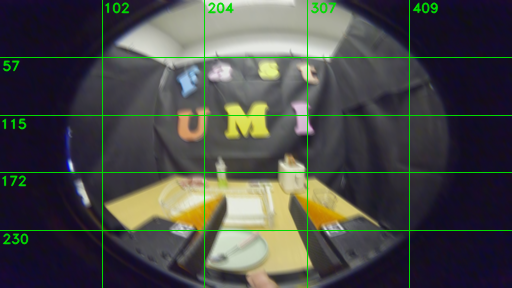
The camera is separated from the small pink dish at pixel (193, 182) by 845 millimeters.
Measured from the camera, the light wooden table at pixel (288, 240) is 280 millimeters away.
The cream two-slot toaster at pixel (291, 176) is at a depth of 706 millimeters.
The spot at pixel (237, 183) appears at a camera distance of 911 millimeters.
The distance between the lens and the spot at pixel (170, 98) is 1001 millimeters.
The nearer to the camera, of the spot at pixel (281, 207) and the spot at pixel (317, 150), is the spot at pixel (281, 207).
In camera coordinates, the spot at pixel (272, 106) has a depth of 1069 millimeters.
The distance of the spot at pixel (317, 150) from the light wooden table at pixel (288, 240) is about 928 millimeters.
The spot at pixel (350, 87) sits 787 millimeters from the camera.
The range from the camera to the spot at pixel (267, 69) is 1055 millimeters.
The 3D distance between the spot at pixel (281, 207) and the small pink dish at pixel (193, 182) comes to 672 millimeters.
